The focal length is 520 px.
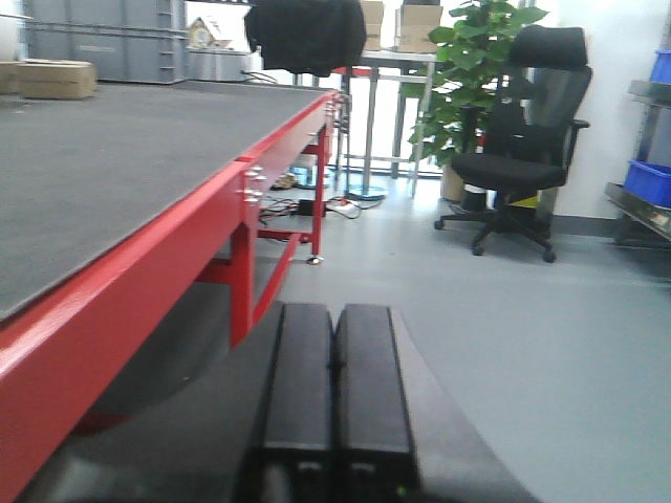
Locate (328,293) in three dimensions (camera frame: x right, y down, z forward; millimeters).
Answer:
(17, 297, 2181)

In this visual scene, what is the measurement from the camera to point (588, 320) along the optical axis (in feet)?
6.816

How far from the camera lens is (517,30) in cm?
307.9

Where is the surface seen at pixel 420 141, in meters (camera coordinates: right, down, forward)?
(0.662, -0.567, 3.554)

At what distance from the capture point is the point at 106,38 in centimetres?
212.8

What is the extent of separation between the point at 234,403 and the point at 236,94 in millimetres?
2140

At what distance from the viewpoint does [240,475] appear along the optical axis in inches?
2.53

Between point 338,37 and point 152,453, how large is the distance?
2552mm

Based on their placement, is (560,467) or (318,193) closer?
(560,467)

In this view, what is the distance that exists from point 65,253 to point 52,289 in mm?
44

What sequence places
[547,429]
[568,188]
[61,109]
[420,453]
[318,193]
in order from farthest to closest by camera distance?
[568,188] > [318,193] > [547,429] > [61,109] > [420,453]

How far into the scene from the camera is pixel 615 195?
8.952 feet

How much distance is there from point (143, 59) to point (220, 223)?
1.654m

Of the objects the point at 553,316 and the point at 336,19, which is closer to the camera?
the point at 553,316

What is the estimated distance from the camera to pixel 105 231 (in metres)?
0.514

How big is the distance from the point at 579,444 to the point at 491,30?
8.384 feet

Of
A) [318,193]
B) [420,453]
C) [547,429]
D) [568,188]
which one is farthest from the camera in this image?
[568,188]

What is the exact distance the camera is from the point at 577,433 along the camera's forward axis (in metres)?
1.446

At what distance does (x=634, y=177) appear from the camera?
2.634m

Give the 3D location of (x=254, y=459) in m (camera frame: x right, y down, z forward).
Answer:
(-0.010, 0.033, 0.072)

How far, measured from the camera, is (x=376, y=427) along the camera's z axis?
7.9 cm

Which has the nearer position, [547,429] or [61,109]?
[61,109]

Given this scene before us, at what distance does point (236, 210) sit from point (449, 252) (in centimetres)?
202.6
